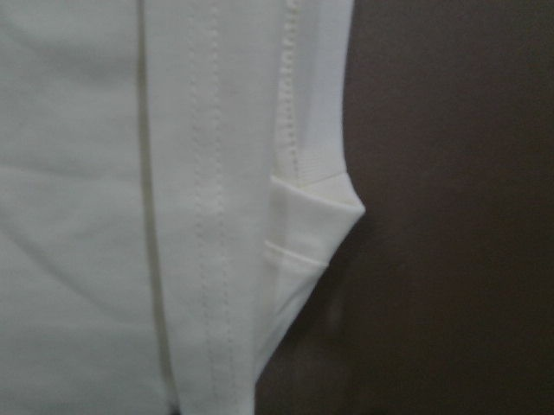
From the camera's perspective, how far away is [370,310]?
0.485 feet

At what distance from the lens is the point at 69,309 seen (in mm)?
119

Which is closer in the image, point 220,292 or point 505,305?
point 220,292

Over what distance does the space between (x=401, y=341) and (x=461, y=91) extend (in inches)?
3.77

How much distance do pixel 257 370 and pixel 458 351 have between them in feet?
0.274

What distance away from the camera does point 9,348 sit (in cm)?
11.6

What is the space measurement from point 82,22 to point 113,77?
0.015 metres

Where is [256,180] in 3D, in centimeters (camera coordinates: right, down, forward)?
(-0.7, -0.8, 12.3)

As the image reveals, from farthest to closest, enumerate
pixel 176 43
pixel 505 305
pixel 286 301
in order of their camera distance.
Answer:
1. pixel 505 305
2. pixel 286 301
3. pixel 176 43

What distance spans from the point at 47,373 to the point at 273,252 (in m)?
0.077

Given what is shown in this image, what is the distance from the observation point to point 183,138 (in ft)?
0.382

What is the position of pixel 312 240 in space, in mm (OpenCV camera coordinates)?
(12, 12, 134)

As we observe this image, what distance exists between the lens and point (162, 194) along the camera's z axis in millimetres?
118

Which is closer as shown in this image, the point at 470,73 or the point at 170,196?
the point at 170,196

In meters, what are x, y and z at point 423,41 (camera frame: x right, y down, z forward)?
(0.050, -0.056, 0.136)

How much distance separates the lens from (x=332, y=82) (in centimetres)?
12.9

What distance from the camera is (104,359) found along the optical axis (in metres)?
0.123

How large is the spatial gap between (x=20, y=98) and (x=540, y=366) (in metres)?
0.220

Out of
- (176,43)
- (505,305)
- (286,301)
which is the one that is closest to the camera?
(176,43)

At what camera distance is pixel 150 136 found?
11.6 cm

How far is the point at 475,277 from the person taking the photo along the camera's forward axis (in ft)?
0.518

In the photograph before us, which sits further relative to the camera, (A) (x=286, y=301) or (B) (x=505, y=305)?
(B) (x=505, y=305)

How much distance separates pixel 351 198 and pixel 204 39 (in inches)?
2.67
